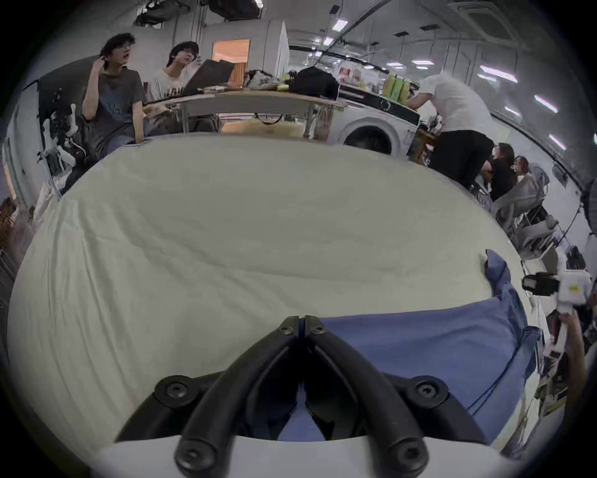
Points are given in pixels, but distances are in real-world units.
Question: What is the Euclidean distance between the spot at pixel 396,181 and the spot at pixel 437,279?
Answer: approximately 0.356 m

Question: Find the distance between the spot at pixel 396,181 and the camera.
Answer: approximately 0.482 m

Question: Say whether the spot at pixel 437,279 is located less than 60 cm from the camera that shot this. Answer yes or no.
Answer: yes

